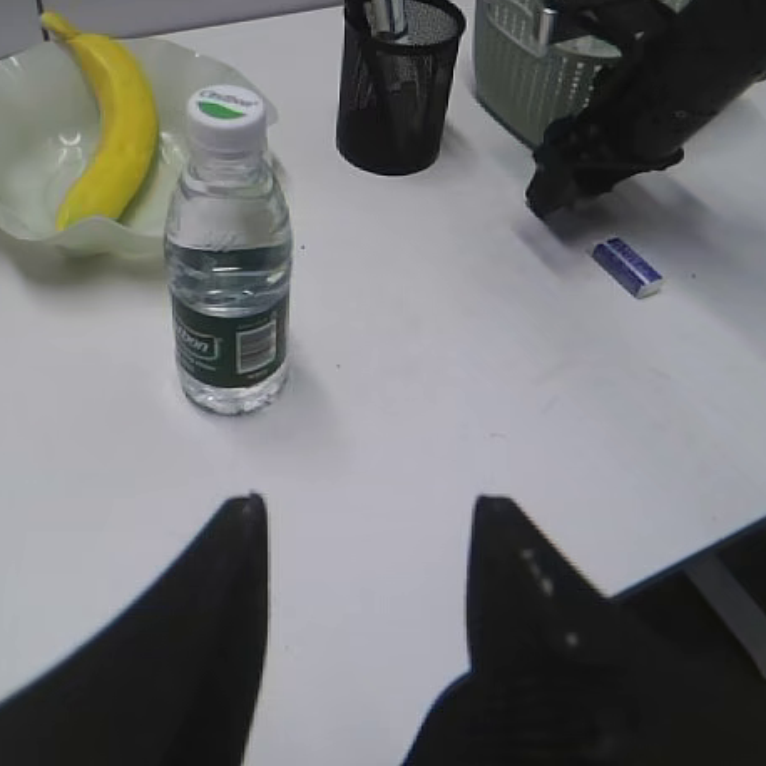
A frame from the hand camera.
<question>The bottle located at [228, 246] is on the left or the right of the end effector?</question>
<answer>left</answer>
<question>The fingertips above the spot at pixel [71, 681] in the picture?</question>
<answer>yes</answer>
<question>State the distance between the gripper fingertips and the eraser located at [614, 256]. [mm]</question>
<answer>450 millimetres</answer>
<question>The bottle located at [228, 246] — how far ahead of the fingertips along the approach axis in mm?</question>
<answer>242 millimetres</answer>
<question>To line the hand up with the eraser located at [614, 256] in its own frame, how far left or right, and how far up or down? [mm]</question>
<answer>right by 164 millimetres and down by 68 millimetres</answer>
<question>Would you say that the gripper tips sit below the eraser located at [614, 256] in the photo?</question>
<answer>yes</answer>
